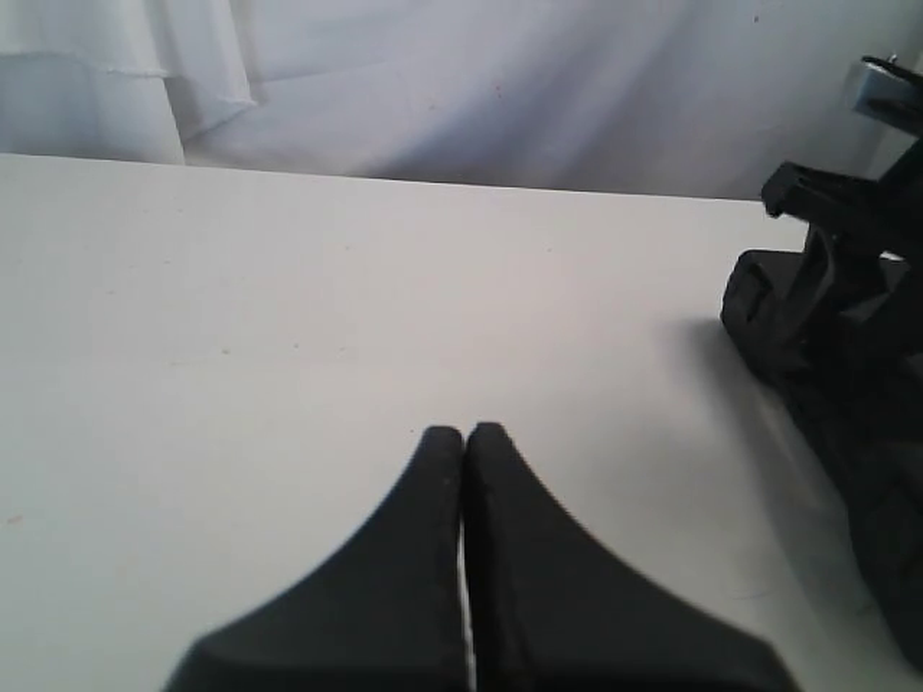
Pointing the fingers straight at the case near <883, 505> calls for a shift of 17.8 cm to the right and 11.1 cm down.
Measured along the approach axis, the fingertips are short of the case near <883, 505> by 15.6 cm.
